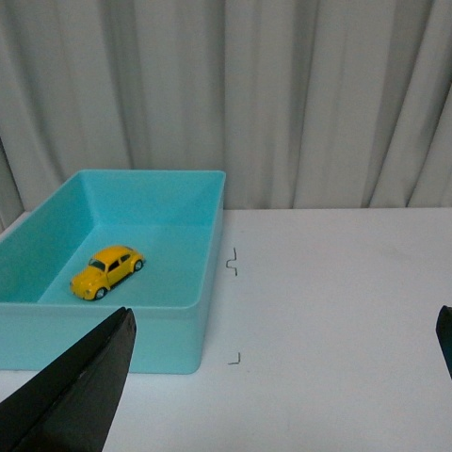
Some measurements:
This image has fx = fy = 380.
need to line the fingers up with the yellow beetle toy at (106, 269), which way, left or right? left
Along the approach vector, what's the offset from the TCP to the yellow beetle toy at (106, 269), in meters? 0.307
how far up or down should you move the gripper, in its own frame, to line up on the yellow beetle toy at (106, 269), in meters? down: 0.208
